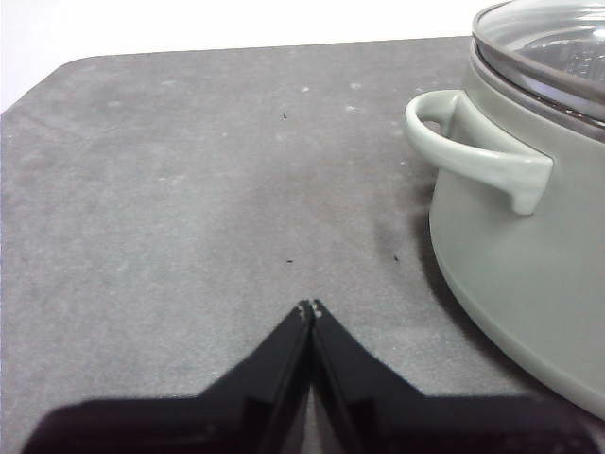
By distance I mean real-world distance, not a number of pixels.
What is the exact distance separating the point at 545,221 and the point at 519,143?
3.2 cm

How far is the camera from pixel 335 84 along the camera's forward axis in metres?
0.564

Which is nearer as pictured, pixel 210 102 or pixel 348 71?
pixel 210 102

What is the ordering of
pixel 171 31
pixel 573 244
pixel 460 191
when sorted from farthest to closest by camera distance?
pixel 171 31, pixel 460 191, pixel 573 244

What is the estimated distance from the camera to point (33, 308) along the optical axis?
273 millimetres

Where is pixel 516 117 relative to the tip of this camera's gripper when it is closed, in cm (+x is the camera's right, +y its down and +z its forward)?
(8.1, -7.0, 3.6)

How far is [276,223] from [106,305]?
0.428 feet

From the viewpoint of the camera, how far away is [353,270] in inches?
11.46

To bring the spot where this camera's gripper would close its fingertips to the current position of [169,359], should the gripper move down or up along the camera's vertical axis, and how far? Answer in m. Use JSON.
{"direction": "down", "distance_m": 0.047}

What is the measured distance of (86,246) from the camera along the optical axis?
32.1cm

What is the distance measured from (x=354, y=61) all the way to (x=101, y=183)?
1.337 ft

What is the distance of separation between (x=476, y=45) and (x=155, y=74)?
1.762ft

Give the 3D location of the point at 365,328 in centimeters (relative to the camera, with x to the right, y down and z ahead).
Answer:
(3.3, 6.0, 25.3)

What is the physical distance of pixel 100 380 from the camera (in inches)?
9.11

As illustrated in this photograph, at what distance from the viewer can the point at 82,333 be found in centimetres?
25.7

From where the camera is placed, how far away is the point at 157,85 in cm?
58.7

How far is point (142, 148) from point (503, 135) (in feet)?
1.209

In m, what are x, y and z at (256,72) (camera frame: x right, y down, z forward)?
(-0.076, -0.221, 0.614)

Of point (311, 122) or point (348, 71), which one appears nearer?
point (311, 122)

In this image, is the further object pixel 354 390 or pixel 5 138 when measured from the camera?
pixel 5 138

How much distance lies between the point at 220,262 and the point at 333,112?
0.879 ft

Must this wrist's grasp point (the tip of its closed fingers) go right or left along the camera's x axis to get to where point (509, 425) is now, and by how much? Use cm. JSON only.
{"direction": "right", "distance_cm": 2.4}

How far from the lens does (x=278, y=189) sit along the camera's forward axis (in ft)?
1.221

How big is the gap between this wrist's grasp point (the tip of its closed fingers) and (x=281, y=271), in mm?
160

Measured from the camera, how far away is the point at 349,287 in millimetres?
279

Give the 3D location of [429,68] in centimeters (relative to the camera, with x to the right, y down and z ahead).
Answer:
(16.7, -22.1, 60.0)

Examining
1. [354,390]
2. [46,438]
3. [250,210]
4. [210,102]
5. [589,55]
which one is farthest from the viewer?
[210,102]
